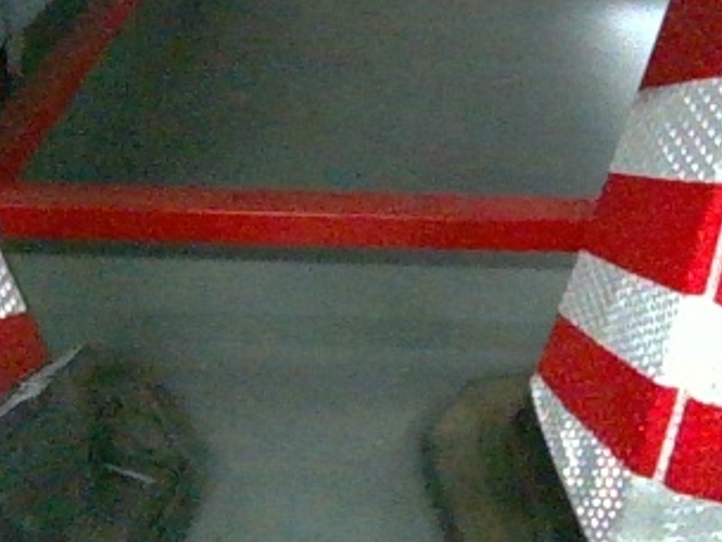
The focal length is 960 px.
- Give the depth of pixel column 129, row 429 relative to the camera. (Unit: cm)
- The distance between the lens and pixel column 129, row 429 is 76.6 centimeters.
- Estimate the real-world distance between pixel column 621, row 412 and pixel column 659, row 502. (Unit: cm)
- The distance from pixel column 621, row 412 to pixel column 659, row 502 is 5.6 centimeters.
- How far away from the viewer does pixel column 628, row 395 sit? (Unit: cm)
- The depth of pixel column 628, row 395 is 58.3 centimeters.
